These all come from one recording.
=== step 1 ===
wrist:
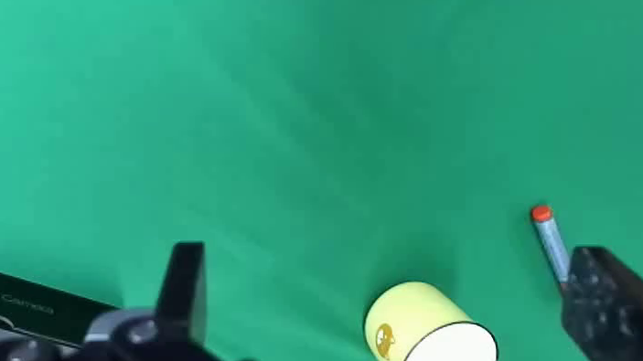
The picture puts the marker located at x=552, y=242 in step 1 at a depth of 68.7 cm.
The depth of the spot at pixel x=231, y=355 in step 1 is 60.6 cm.
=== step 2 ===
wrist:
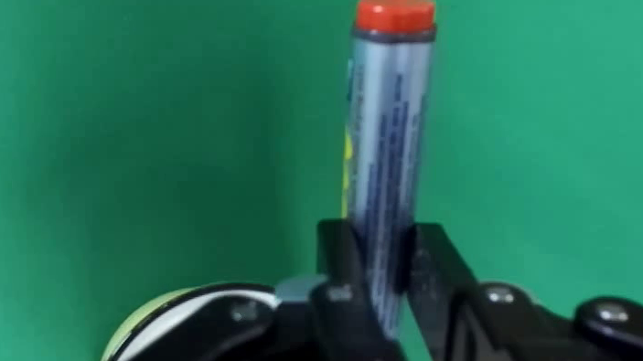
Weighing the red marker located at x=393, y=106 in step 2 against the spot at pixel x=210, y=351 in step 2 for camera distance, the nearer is the spot at pixel x=210, y=351 in step 2.
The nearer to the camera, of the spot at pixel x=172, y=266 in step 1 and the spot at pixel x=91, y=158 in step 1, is the spot at pixel x=172, y=266 in step 1.
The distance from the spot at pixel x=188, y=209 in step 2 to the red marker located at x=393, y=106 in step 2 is 17.1 cm.
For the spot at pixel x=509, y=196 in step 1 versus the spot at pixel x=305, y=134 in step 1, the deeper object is the spot at pixel x=509, y=196 in step 1.
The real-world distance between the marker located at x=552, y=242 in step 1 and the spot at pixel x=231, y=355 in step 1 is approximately 33.5 cm.
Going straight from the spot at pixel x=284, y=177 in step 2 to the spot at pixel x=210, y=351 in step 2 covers 21.4 cm.
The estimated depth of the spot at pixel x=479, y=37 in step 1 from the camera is 58.1 cm.
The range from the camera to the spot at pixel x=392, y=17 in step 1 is 54.7 cm.
